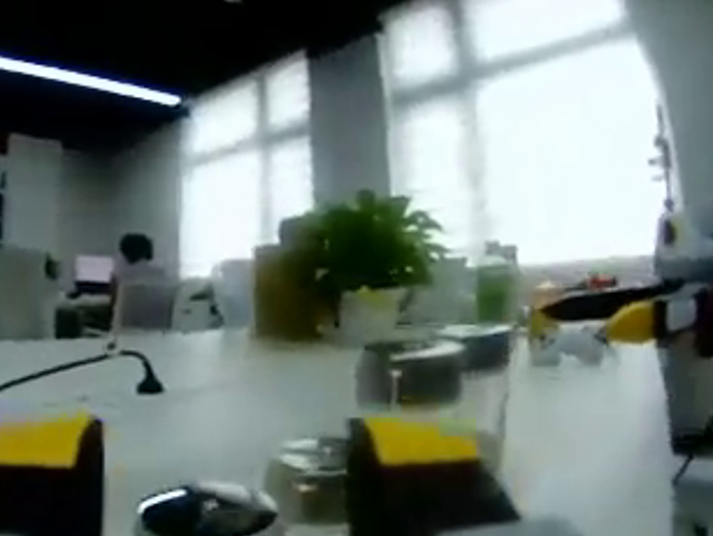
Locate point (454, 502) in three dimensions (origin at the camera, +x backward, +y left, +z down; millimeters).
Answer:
(-75, -18, 39)

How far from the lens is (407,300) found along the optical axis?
1220 mm

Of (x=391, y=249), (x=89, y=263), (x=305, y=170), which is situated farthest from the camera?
(x=305, y=170)

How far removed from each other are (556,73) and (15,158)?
202.17 inches

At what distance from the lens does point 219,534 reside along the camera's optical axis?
0.370 ft

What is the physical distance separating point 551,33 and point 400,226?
6.484 feet

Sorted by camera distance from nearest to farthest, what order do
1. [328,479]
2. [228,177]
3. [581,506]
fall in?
[328,479] < [581,506] < [228,177]

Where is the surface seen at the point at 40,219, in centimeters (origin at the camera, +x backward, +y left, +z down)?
(-439.0, 336.2, -46.6)

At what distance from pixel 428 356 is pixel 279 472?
8.9cm

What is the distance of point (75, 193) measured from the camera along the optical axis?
15.786 feet

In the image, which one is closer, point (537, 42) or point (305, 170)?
point (537, 42)

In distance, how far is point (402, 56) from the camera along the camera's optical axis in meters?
3.008

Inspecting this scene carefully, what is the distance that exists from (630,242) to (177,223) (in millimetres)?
3955

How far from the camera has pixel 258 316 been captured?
50.79 inches

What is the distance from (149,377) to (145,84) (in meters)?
3.987

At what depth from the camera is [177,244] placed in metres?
4.522

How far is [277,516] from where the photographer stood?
12.7cm

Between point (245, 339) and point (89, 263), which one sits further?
point (89, 263)

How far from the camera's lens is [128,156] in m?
5.222

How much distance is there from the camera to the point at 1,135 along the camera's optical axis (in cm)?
411.1

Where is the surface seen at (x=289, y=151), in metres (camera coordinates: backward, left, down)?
(-3.659, 0.511, -0.899)

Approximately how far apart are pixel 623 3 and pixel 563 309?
256.0 centimetres

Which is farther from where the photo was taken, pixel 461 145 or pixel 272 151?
pixel 272 151
